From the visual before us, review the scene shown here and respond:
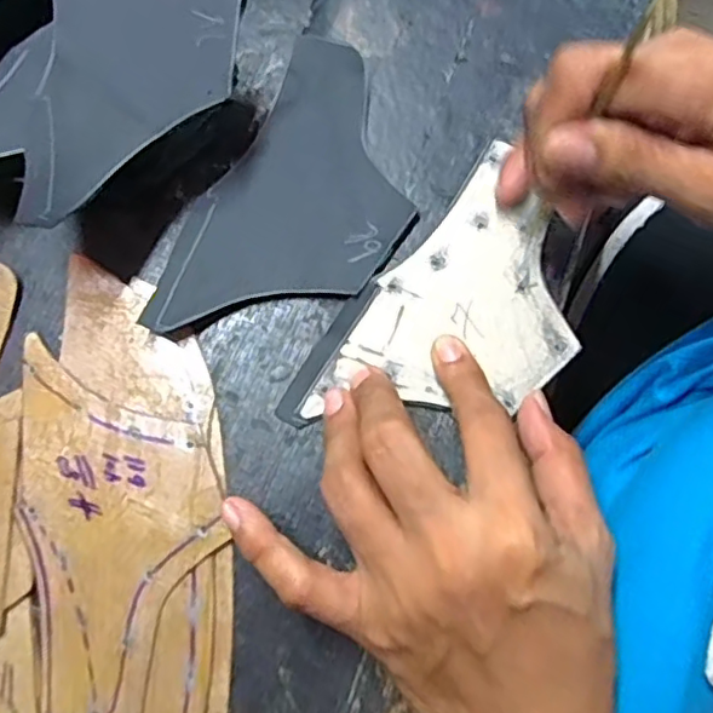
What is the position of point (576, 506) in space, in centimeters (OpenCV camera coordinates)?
(7.7, 5.0, 25.8)

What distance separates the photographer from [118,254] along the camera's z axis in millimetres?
290

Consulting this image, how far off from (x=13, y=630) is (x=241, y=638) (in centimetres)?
8.5

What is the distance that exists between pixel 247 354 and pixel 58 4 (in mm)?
168

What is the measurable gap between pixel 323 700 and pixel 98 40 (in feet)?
0.887

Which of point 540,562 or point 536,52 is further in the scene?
point 536,52

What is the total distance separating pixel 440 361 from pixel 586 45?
12.8 centimetres

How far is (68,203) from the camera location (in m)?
0.241

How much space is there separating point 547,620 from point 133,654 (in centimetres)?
14.8

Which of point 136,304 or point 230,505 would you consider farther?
point 136,304

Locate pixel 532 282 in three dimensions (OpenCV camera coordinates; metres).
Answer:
(0.073, -0.033, 0.291)

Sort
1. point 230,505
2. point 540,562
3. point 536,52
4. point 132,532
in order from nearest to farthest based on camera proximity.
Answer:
point 540,562, point 230,505, point 132,532, point 536,52

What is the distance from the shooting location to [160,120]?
25.3cm

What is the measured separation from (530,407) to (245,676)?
5.77 inches

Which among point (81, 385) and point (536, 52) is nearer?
point (81, 385)

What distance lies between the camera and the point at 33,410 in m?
0.279

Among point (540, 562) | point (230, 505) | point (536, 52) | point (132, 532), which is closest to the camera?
point (540, 562)

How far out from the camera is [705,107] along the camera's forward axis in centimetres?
20.8

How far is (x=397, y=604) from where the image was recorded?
0.778 feet

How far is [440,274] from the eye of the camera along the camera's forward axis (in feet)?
0.951

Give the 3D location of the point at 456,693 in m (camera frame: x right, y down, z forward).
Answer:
(0.032, 0.108, 0.247)

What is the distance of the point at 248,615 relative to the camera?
274 mm

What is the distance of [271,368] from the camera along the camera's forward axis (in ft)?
0.952
